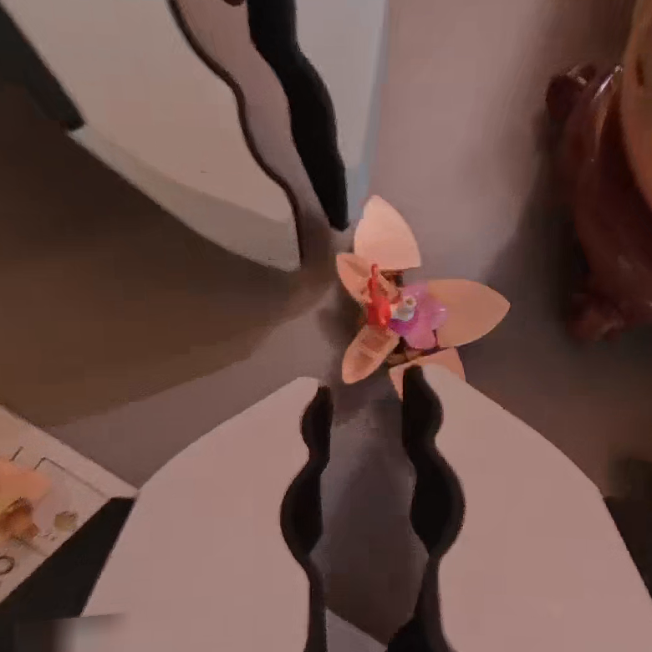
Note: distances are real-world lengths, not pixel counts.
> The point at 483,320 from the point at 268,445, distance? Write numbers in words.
seventy-four millimetres
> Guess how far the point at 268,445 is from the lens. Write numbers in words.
one hundred three millimetres
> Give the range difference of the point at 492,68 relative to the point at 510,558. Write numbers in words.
one hundred thirteen millimetres
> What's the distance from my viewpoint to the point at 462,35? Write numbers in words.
one hundred ninety-four millimetres
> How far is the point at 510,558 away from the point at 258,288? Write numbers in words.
one hundred three millimetres
